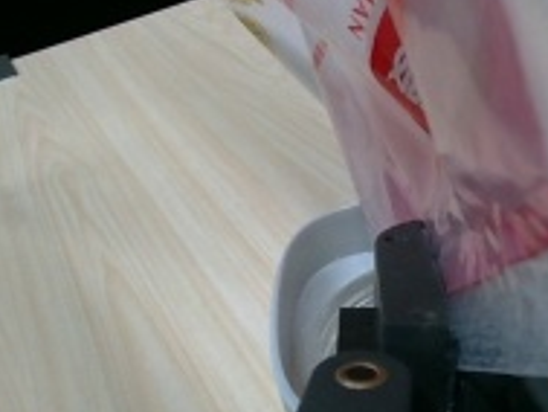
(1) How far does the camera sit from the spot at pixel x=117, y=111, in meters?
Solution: Maybe 0.471 meters.
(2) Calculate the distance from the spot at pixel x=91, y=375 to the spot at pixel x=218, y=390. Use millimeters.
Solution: About 60 millimeters.
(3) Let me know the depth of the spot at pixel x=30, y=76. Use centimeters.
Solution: The camera is 54.3 centimeters from the spot at pixel x=30, y=76.
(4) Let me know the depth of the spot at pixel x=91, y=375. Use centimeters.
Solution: Depth: 28.6 centimeters.
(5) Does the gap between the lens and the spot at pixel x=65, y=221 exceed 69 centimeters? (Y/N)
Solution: N
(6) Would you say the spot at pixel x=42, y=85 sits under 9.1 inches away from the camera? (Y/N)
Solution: N
